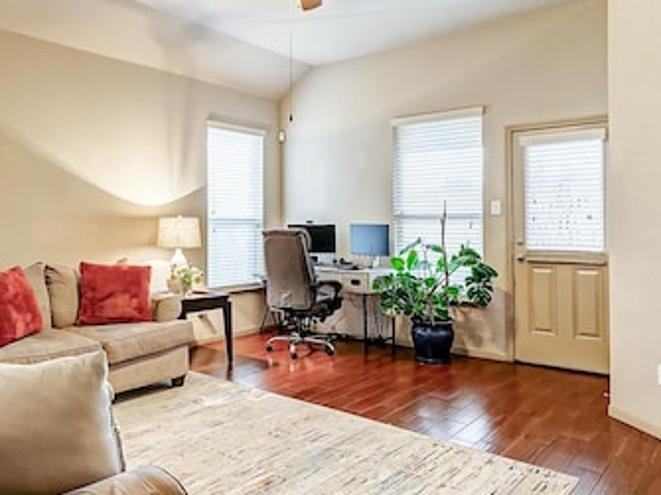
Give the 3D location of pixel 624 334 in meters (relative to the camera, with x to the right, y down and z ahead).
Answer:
(1.80, 0.53, 3.75)

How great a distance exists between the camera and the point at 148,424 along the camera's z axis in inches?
131

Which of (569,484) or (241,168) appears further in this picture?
(241,168)

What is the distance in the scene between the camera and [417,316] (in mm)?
5203

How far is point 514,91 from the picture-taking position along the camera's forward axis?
500 centimetres

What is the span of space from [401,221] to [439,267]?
2.58ft

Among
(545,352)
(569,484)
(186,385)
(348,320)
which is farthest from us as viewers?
(348,320)

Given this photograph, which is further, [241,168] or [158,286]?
[241,168]

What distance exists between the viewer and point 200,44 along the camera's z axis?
5.00m

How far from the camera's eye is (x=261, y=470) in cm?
283

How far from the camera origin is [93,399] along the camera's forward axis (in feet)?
3.77

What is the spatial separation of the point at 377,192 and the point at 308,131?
1.15m

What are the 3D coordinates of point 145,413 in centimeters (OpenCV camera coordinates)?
(-123, 108, 353)

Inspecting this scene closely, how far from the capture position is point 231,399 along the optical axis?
388 cm

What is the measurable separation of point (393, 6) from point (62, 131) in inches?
115

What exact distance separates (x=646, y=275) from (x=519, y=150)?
1821mm

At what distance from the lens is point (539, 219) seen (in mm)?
5016

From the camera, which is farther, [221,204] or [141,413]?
[221,204]

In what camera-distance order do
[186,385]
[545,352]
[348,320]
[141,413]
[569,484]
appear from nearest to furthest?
[569,484], [141,413], [186,385], [545,352], [348,320]

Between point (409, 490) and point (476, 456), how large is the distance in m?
0.57

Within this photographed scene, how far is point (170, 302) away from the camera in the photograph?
4.28m

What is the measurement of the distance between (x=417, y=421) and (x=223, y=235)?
302 centimetres

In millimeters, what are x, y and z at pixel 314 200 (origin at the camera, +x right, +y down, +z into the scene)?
(-215, -547, 6300)
